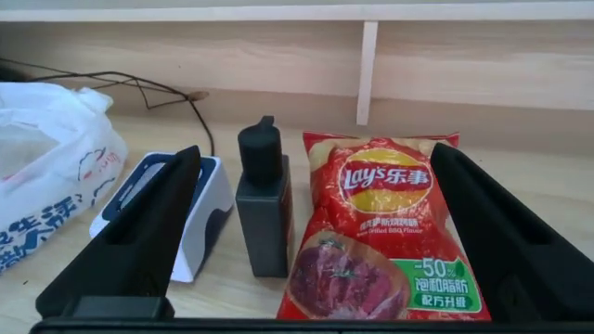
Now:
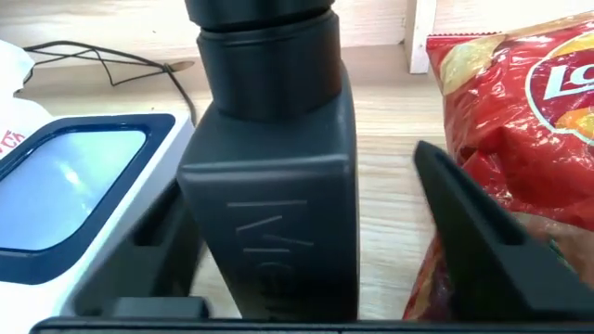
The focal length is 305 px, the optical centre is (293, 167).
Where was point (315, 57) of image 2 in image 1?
[275, 169]
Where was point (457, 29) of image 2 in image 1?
[395, 90]
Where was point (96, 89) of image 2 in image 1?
[136, 110]
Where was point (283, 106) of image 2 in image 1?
[266, 181]
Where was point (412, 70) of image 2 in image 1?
[357, 123]
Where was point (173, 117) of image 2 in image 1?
[215, 161]
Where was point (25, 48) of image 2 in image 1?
[74, 68]
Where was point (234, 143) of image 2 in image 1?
[251, 192]
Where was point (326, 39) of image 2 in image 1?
[279, 165]
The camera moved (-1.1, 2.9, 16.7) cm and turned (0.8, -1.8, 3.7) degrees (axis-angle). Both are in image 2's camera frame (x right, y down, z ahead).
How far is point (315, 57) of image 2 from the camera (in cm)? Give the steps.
Same point in image 1: (275, 169)
Lens distortion: small
Without the rotation = (275, 169) rotated by (-0.8, 1.8, -3.7) degrees = (285, 174)
Parallax in y = 174 − 57 = 117 px
Pixels from centre = 174 − 167 = 7 px
Depth = (focal length × move down − pixels from centre × move ahead) / parallax = (305 × 2.9 − 7 × 16.7) / 117 = (884.5 − 116.9) / 117 = 767.6 / 117 = 6.6 cm
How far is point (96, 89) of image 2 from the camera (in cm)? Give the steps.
Same point in image 1: (136, 110)
Lens distortion: small
Without the rotation = (136, 110) rotated by (-0.8, 1.8, -3.7) degrees = (145, 125)
Parallax in x = 145 − 96 = 49 px
Pixels from centre = 145 − 293 = -148 px
Depth = (focal length × move right − pixels from centre × move ahead) / parallax = (305 × (-1.1) − (-148) × 16.7) / 49 = (-335.5 − (-2471.6)) / 49 = 2136.1 / 49 = 43.6 cm
